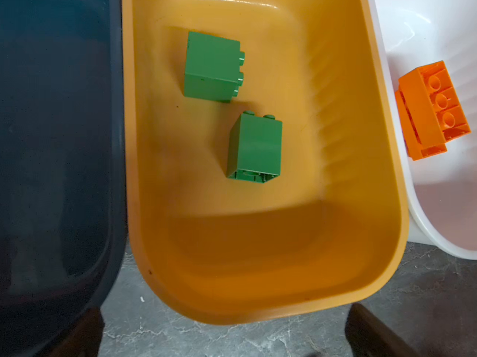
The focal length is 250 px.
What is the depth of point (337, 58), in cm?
19.9
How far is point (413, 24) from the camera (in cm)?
26.9
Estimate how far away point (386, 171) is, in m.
0.161
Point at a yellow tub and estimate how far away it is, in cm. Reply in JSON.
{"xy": [247, 252], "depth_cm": 19.0}
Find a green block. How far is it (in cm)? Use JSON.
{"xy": [255, 134], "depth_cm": 17.4}
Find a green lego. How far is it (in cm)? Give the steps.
Location: (213, 79)
Edges: (185, 64), (239, 69)
Span in the image = √((239 - 185)² + (69 - 64)²) = 54 px
Actual span ≈ 3.8 cm
Distance = focal length × actual span / span in the image = 250 × 3.8 / 54 = 17.6 cm
